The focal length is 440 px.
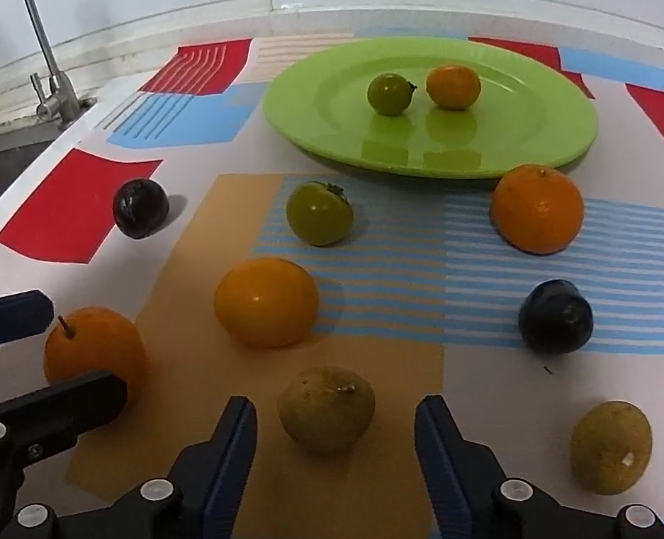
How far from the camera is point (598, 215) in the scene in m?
0.19

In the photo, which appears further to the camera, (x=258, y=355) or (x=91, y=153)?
(x=91, y=153)

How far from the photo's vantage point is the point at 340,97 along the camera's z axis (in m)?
0.29

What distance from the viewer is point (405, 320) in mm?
161

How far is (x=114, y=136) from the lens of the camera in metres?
0.29

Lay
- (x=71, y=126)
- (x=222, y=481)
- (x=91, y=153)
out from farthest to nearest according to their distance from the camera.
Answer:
(x=71, y=126)
(x=91, y=153)
(x=222, y=481)

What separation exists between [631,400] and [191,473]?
0.474ft

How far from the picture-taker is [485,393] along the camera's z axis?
0.448 ft

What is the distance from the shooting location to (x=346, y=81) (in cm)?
30.1

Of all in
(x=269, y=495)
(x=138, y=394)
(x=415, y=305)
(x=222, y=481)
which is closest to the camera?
(x=222, y=481)

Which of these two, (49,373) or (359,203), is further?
(359,203)

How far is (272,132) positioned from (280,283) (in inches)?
6.33

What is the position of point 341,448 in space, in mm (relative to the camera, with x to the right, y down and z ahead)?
(3, 52, 120)

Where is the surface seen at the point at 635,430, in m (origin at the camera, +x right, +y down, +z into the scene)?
(0.086, 0.045, 0.096)

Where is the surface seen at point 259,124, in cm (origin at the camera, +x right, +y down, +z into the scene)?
(-4.9, -9.9, 28.3)

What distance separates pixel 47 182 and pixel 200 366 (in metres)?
0.20

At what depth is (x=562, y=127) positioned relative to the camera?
0.23 meters

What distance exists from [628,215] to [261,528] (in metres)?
0.22

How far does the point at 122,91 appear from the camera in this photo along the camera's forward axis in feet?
1.29

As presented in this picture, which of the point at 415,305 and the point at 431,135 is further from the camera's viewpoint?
the point at 431,135

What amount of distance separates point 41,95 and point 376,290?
0.40 meters

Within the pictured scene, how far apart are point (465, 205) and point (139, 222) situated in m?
0.16

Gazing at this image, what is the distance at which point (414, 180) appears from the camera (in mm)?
221
